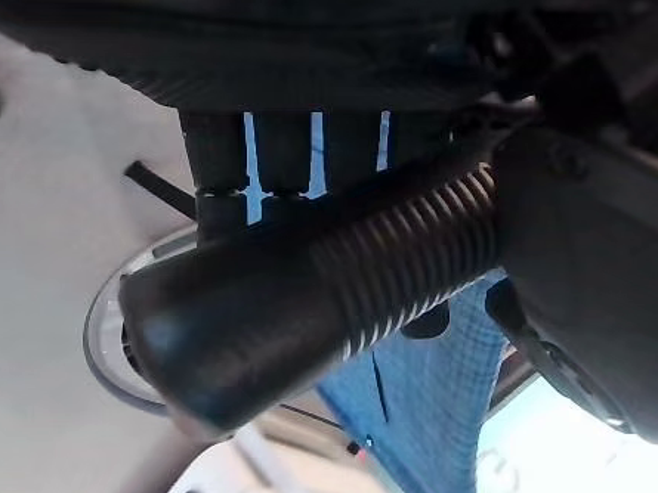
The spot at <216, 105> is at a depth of 7.5 centimeters.
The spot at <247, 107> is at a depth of 7.6 centimeters.
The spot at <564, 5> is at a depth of 5.5 centimeters.
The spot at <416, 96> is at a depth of 7.5 centimeters.
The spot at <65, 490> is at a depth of 87.7 centimeters.
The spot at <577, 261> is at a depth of 6.8 centimeters.
